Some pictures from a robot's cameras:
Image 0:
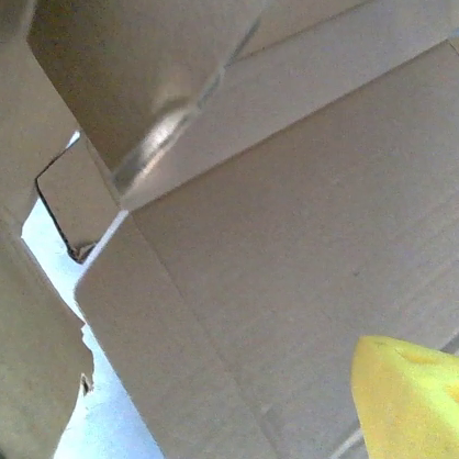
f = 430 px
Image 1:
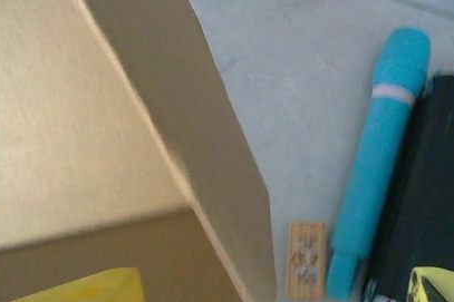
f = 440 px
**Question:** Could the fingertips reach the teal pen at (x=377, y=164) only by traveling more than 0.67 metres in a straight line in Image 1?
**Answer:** No.

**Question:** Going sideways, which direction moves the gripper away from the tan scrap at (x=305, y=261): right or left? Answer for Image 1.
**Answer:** Left.

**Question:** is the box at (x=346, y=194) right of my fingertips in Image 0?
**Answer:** Yes.

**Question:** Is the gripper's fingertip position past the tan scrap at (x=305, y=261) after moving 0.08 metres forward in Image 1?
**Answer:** No.

